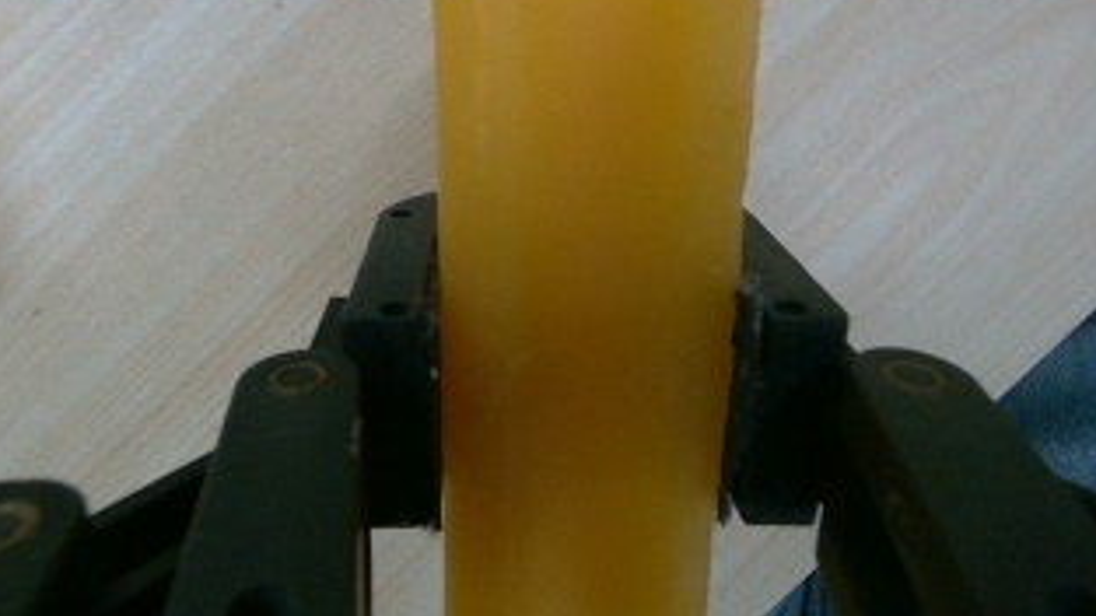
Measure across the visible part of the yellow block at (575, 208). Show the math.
Physical size ≈ 2.9 cm
Opposite edges: (442, 208), (740, 208)
Size in pixels = 740 - 442 = 298 px
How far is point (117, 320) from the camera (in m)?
0.171
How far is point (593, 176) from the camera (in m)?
0.070
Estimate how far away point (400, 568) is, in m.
0.187
